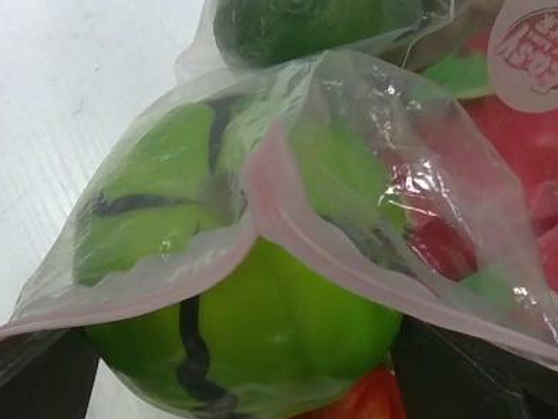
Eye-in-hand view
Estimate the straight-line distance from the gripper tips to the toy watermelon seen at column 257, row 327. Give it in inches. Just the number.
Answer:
1.7
